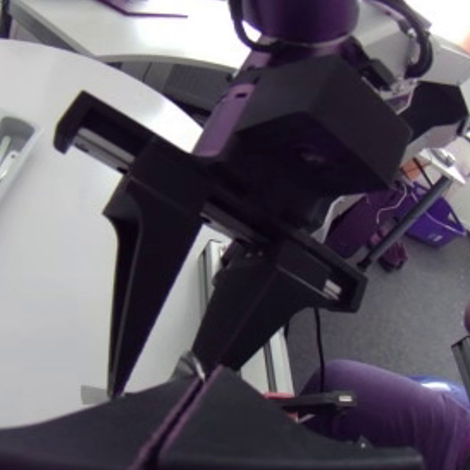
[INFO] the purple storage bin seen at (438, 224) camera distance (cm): 247.3
